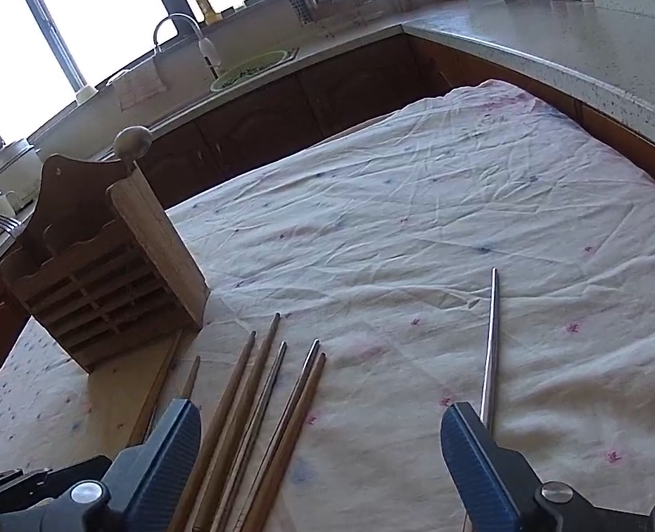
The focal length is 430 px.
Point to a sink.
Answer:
(238, 74)

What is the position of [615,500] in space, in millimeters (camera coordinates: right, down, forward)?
(119, 93, 128)

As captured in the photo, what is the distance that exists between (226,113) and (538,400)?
1.301 m

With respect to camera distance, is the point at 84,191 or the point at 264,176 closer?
the point at 84,191

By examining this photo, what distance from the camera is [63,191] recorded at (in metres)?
0.333

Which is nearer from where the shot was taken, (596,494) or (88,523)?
(88,523)

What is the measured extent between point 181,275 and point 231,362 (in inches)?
3.87

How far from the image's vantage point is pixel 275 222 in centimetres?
44.8

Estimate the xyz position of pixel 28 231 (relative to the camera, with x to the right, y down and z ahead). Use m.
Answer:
(-0.284, -0.038, 0.342)

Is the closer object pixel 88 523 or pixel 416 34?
pixel 88 523

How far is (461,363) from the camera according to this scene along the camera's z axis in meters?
0.221

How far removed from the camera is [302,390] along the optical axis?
250 mm

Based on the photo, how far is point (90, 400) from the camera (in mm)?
326

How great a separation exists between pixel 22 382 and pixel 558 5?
114.7cm

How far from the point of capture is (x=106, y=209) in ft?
1.112

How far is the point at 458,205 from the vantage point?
13.43 inches

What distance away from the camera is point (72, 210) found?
33.9 centimetres

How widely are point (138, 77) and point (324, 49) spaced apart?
974mm
